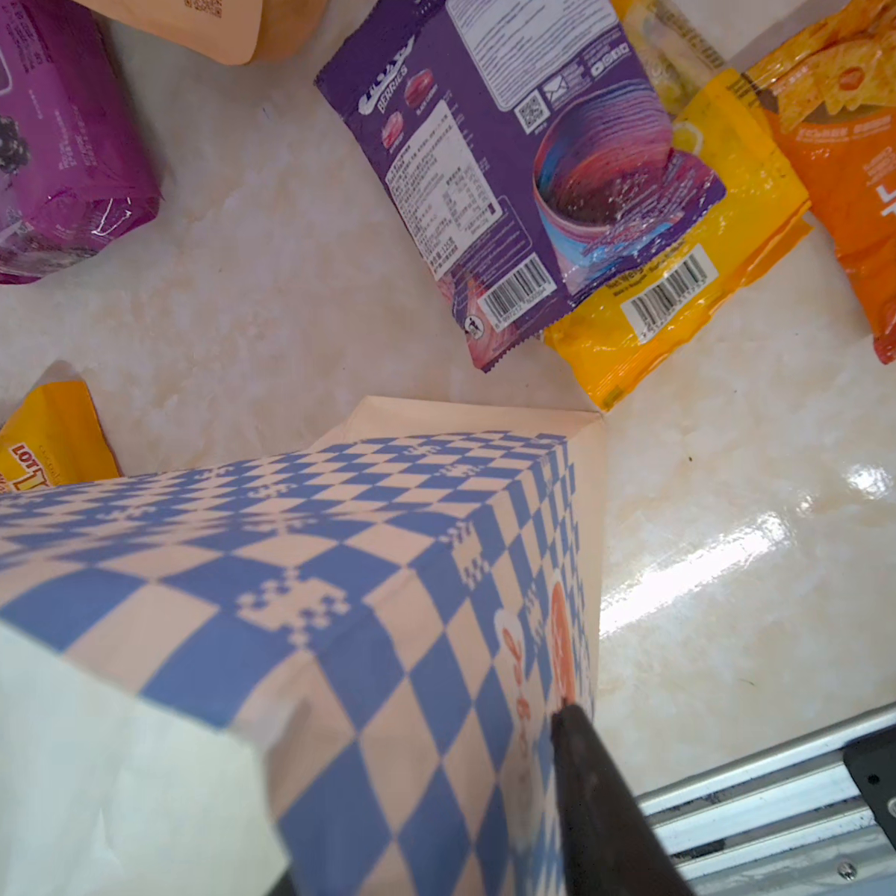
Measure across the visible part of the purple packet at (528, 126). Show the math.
Real size ≈ 12.4 cm
Edges: (397, 208), (639, 59)
Apparent size = sqrt((639 - 397)^2 + (208 - 59)^2) = 284 px
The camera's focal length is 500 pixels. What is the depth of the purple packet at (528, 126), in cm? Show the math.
Depth = focal length * real size / apparent size = 500 * 12.4 / 284 = 21.8 cm
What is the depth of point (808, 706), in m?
0.296
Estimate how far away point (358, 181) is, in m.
0.315
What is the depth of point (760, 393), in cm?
27.4
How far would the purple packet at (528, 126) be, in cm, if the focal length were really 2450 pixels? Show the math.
Depth = focal length * real size / apparent size = 2450 * 12.4 / 284 = 107.0 cm
